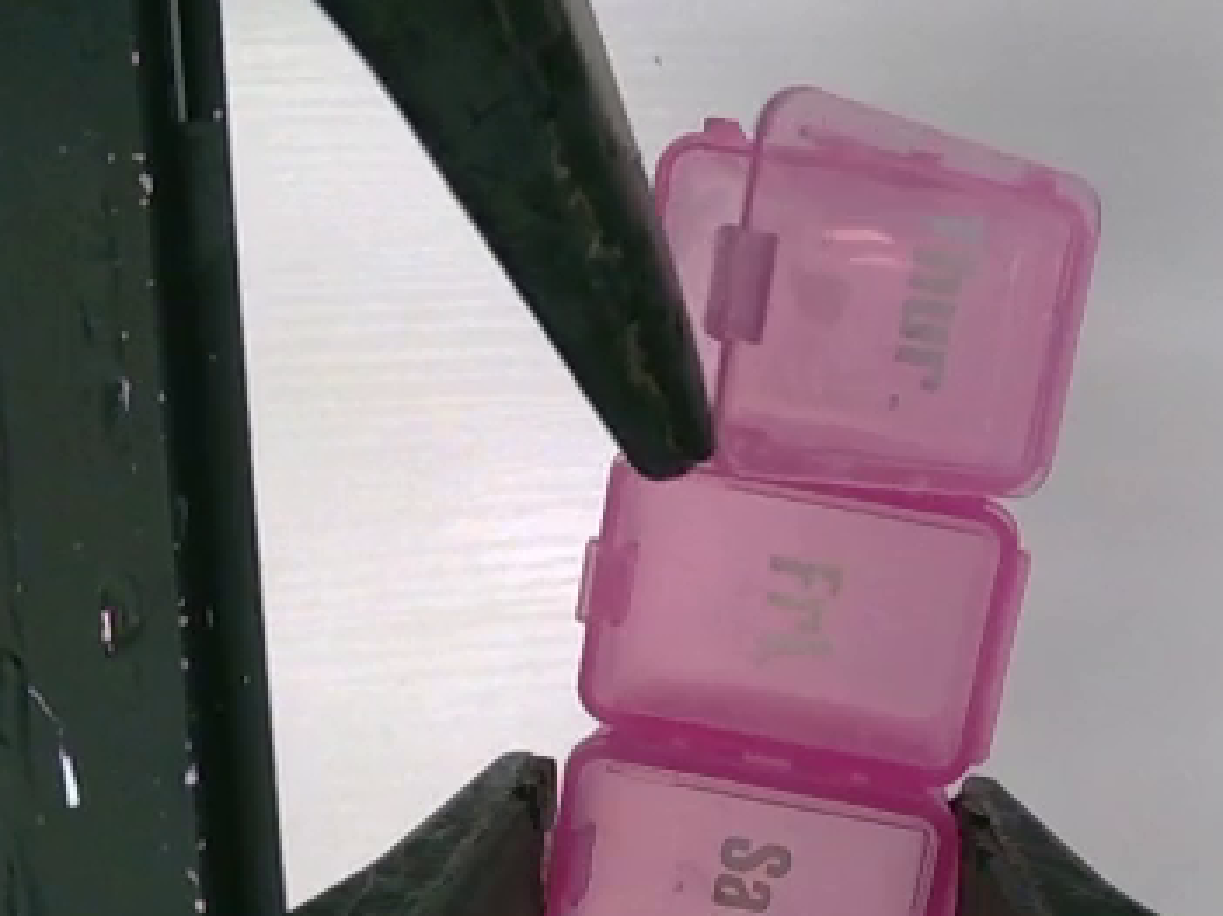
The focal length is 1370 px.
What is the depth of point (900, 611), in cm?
12.5
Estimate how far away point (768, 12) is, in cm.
30.4
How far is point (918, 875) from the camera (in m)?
0.131
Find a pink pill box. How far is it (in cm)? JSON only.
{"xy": [886, 276], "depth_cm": 11.9}
